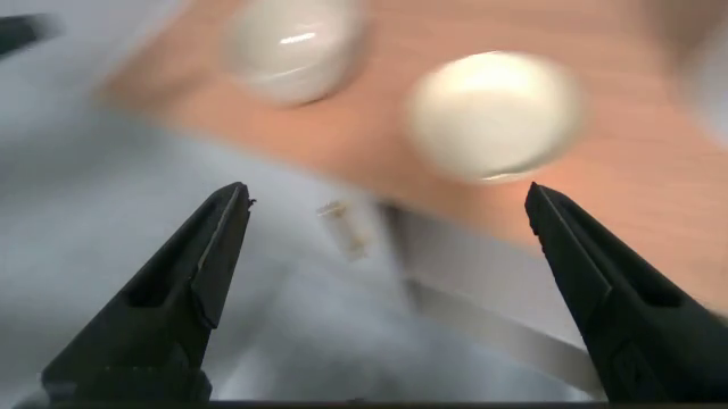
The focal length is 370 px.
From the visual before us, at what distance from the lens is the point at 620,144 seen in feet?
1.016

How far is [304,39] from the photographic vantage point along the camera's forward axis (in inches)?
17.88

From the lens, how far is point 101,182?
0.614m

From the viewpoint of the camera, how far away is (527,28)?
424 mm

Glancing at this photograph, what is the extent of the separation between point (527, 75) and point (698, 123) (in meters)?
0.141

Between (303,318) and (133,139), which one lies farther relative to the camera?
(303,318)

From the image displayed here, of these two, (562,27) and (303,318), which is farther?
(303,318)

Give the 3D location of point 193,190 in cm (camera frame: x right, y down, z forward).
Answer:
(-35.2, -3.0, 77.4)

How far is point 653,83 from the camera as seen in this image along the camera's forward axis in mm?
333

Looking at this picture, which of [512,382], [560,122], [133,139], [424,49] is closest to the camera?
[560,122]

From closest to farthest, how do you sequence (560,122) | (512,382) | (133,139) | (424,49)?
1. (560,122)
2. (424,49)
3. (133,139)
4. (512,382)

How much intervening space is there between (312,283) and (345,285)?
109 mm

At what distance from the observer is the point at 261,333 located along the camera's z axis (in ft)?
3.707

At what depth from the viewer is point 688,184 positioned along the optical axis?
0.281m

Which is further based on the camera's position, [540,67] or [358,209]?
[358,209]

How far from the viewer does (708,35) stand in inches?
14.23

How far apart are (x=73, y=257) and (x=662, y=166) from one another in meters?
0.796

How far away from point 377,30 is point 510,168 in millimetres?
264

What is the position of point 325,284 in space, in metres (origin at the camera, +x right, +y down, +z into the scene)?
(-0.111, 0.242, 1.125)

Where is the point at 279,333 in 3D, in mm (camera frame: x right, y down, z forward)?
(-250, 387, 1113)

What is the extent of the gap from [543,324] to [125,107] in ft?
2.271

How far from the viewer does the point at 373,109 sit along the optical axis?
1.308 feet

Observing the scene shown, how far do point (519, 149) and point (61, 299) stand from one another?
0.735 meters
